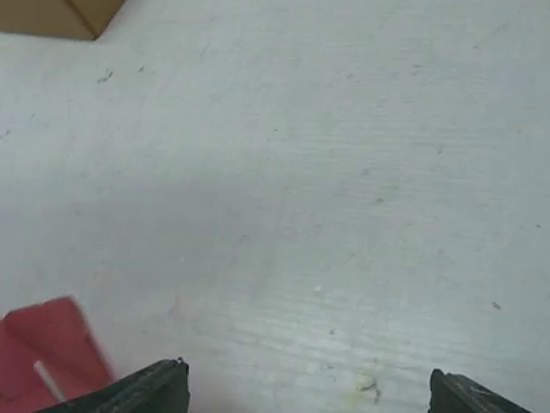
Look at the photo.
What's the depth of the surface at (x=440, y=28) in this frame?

About 27.7 centimeters.

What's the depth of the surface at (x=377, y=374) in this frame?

About 21.8 centimeters.

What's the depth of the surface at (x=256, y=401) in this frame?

About 23.0 centimeters.

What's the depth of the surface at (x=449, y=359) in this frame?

About 21.2 centimeters.

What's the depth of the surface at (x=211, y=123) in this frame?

About 29.8 centimeters.

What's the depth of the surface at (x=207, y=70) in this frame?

About 31.6 centimeters.

